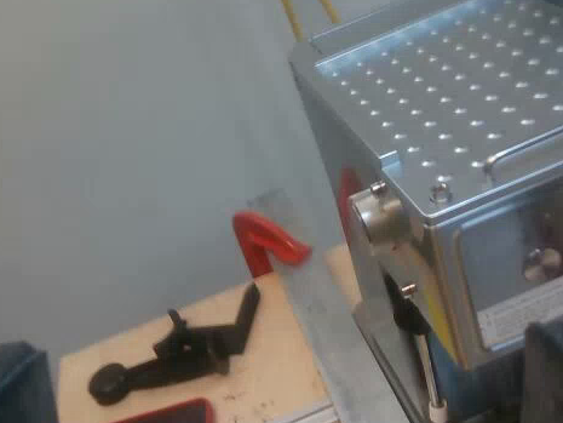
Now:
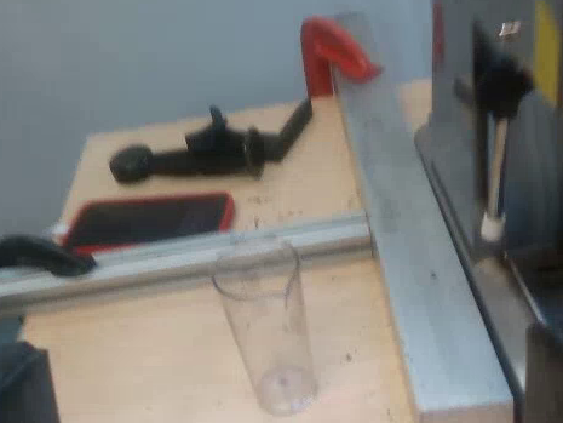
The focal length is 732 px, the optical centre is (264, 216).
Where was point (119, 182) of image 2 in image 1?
[101, 405]
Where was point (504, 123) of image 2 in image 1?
[423, 338]
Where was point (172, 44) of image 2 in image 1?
[118, 245]
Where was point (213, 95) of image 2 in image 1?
[164, 279]
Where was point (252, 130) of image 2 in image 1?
[211, 328]
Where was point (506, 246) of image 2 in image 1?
[453, 422]
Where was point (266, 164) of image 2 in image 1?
[231, 357]
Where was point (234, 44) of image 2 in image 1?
[174, 232]
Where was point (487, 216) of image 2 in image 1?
[431, 405]
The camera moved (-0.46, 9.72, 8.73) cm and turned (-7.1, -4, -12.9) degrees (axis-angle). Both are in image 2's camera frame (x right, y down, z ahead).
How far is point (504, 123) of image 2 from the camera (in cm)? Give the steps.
In image 1: (423, 338)
Lens distortion: small
Corrected for the turn = (423, 338) rotated by (7.1, 4, 12.9) degrees = (453, 286)
Parallax in y = 286 - 123 = 163 px
Pixels from centre = 286 - 216 = 70 px
Depth = (focal length * move down - pixels from centre * move ahead) / parallax = (732 * 9.72 - 70 * 8.73) / 163 = (7115.04 - 611.1) / 163 = 6503.94 / 163 = 39.9 cm
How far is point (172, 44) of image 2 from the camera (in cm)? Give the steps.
In image 1: (118, 245)
Lens distortion: small
Corrected for the turn = (118, 245) rotated by (7.1, 4, 12.9) degrees = (177, 128)
Parallax in y = 128 - 44 = 84 px
Pixels from centre = 128 - 216 = -88 px
Depth = (focal length * move down - pixels from centre * move ahead) / parallax = (732 * 9.72 - (-88) * 8.73) / 84 = (7115.04 - (-768.24)) / 84 = 7883.28 / 84 = 93.8 cm
